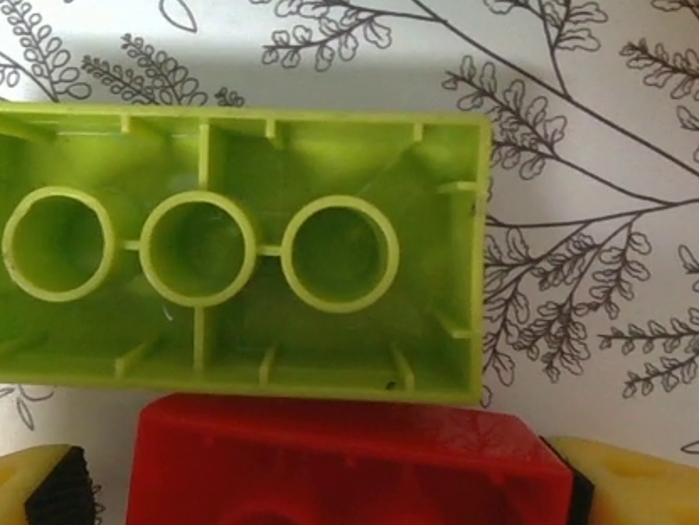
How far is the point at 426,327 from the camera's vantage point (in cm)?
9.0

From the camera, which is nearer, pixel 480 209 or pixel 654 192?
pixel 480 209

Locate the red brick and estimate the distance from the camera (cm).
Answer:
(354,500), 7.7 cm

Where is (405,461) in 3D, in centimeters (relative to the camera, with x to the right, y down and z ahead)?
(0.6, 2.2, 7.6)

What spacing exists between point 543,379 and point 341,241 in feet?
0.117

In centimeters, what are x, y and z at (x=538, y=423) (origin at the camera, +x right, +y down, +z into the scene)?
(2.7, 2.3, 9.8)

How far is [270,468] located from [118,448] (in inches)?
1.26

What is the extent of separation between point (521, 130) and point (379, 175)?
2.2cm

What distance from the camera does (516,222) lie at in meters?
0.095

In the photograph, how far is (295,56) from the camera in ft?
0.302

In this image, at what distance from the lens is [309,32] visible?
92 mm

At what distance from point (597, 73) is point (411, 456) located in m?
0.059

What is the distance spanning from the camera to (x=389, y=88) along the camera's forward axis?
9.3 centimetres

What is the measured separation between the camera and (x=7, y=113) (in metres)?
0.071

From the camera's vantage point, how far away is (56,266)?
80 mm

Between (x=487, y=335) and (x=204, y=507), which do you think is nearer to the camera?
(x=204, y=507)

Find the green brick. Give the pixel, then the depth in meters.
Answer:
(202, 249), 0.088 meters

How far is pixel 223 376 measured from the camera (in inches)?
2.97
